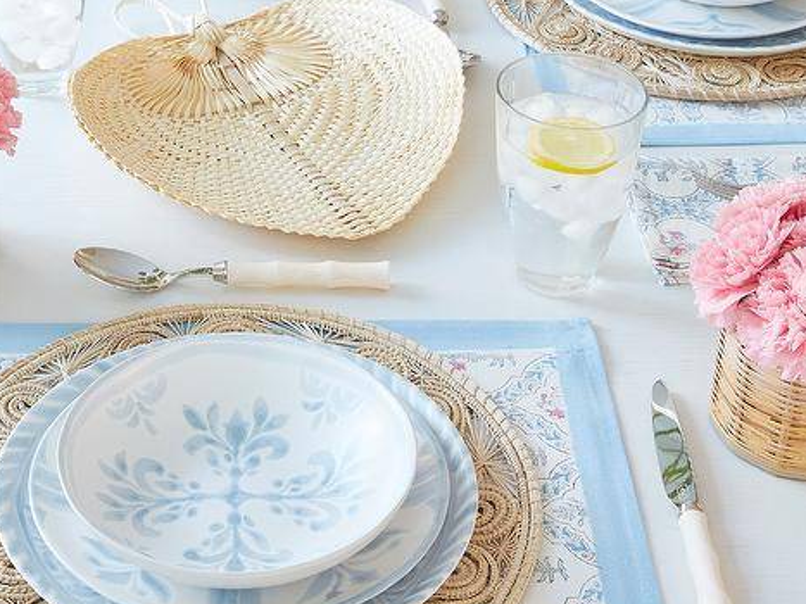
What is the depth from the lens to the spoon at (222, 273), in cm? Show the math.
Opposite edges: (78, 267), (391, 283)
Physical size across the view: about 19.4 cm
Apparent size = sqrt((391 - 78)^2 + (283 - 267)^2) = 313 px
Focal length: about 1600 px
Distance = focal length * physical size / apparent size = 1600 * 19.4 / 313 = 99.2 cm
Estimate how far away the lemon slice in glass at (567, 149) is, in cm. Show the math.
Opposite edges: (528, 146), (616, 146)
Physical size across the view: about 5.2 cm
Apparent size = 616 - 528 = 88 px
Distance = focal length * physical size / apparent size = 1600 * 5.2 / 88 = 94.5 cm
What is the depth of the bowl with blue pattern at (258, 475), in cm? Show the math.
Opposite edges: (56, 459), (417, 459)
Physical size across the view: about 18.8 cm
Apparent size = 417 - 56 = 361 px
Distance = focal length * physical size / apparent size = 1600 * 18.8 / 361 = 83.3 cm
